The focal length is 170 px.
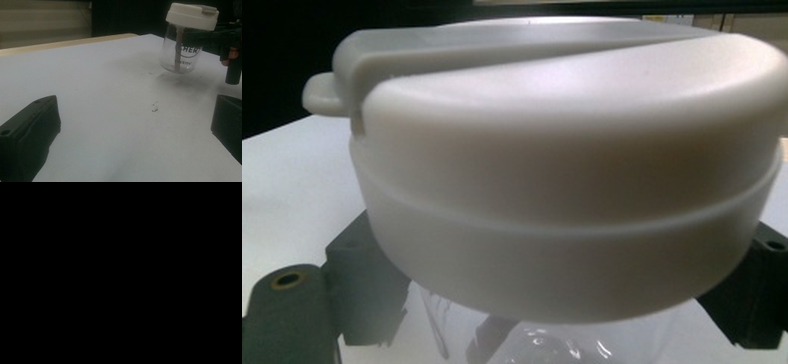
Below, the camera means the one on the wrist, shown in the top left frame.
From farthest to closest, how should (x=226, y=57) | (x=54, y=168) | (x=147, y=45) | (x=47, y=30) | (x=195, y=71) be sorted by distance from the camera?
(x=47, y=30)
(x=147, y=45)
(x=195, y=71)
(x=226, y=57)
(x=54, y=168)

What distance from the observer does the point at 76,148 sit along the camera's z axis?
0.18 metres

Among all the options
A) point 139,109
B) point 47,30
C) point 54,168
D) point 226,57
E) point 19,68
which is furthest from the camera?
point 47,30

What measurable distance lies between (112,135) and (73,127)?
0.163 feet

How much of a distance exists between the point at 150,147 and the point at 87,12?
180.5 centimetres

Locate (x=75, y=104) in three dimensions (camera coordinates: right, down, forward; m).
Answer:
(-0.067, 0.020, 0.244)

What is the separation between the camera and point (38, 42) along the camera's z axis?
1.50 meters

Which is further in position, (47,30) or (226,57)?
(47,30)

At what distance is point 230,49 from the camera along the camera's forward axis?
0.890 ft

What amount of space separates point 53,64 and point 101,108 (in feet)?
0.54

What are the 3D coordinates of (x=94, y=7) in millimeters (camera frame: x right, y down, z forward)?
(-245, -781, 1554)

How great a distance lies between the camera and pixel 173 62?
30.3cm

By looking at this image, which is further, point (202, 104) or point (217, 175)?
point (202, 104)

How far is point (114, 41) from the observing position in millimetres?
531

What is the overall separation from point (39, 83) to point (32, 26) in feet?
4.57

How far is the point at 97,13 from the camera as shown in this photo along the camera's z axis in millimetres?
1556

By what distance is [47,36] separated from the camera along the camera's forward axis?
60.63 inches

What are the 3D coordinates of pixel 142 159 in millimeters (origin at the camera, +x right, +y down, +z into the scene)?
(23, 75, 181)

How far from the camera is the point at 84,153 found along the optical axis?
0.18m

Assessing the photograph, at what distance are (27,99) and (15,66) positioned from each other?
11.6 cm

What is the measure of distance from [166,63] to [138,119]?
0.442ft

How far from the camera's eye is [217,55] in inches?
22.10

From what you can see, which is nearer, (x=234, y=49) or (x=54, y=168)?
(x=54, y=168)
